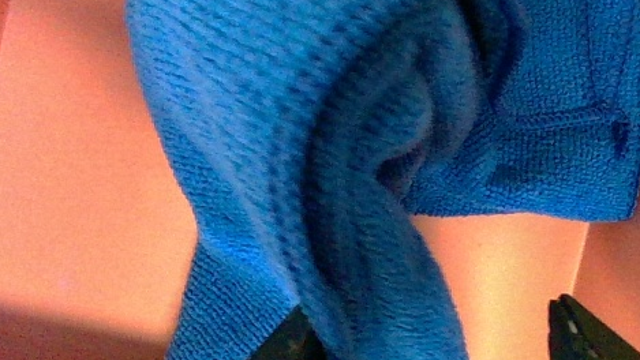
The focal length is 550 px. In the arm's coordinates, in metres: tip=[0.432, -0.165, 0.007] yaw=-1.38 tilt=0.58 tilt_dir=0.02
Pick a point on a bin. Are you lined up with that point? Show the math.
Bin: at (56, 168)
Going straight down, the gripper lands at: (425, 309)
Error right in the image ≈ -0.104 m
Error up in the image ≈ 0.030 m
Image right, in the arm's axes = (cos(yaw), sin(yaw)) = (cos(-1.38), sin(-1.38)) = (0.190, -0.982)
Image up, in the arm's axes = (-sin(yaw), cos(yaw)) = (0.982, 0.190)
Move = error right × image right + error up × image up = -0.104 × (0.190, -0.982) + 0.030 × (0.982, 0.190) = (0.010, 0.108) m
New position = tip + move = (0.432, -0.165) + (0.010, 0.108) = (0.442, -0.057) m
Distance to move = √(0.010² + 0.108²) = 0.108 m
Lined up (within 0.02 m)? 0.108 ≥ 0.02, so no
